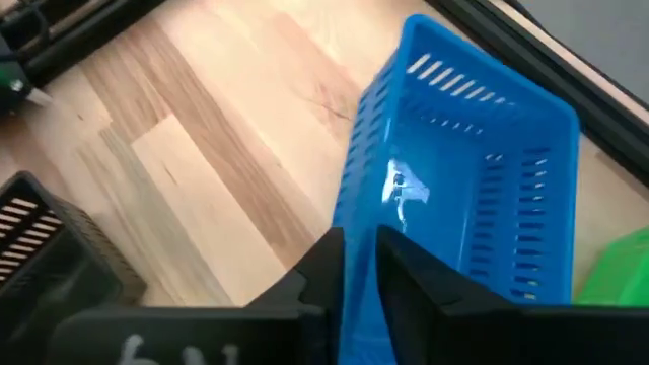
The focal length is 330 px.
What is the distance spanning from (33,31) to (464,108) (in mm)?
378

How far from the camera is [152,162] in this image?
268 mm

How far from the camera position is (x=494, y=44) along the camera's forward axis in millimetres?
257

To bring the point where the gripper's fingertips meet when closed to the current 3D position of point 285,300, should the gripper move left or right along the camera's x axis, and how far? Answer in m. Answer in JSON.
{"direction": "left", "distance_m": 0.018}

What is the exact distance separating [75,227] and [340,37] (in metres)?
0.241

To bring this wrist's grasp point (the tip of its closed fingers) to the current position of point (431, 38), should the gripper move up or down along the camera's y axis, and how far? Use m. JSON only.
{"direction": "up", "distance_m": 0.083}

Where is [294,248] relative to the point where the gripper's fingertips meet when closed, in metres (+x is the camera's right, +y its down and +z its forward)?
(-0.034, 0.028, 0.128)

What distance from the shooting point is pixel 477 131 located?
20.3cm

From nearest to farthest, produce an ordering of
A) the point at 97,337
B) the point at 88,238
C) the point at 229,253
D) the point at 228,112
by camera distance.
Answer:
the point at 97,337 → the point at 88,238 → the point at 229,253 → the point at 228,112

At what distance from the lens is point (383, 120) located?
0.413 feet

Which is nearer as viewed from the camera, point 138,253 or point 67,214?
point 67,214

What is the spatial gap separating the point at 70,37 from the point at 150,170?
0.502 feet

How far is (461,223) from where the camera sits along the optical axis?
20.3 cm

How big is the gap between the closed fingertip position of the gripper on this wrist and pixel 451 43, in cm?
10.0

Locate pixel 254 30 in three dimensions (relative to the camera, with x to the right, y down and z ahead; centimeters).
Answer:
(-6.6, -13.9, 29.4)

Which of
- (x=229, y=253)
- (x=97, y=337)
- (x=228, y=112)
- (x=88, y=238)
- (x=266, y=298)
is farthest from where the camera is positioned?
(x=228, y=112)

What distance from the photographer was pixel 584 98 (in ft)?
0.761

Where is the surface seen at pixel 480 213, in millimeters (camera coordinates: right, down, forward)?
(94, 17, 200)

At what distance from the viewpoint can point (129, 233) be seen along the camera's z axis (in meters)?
0.253

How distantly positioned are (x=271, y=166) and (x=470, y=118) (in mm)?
145

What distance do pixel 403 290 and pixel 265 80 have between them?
0.792 ft

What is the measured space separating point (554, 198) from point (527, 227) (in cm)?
2.0

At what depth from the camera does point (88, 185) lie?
268 mm

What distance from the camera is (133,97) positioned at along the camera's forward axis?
0.941ft

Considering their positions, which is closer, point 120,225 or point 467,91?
point 467,91

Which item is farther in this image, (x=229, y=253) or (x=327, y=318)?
(x=229, y=253)

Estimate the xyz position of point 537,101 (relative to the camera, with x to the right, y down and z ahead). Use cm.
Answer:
(10.9, -4.3, 16.8)
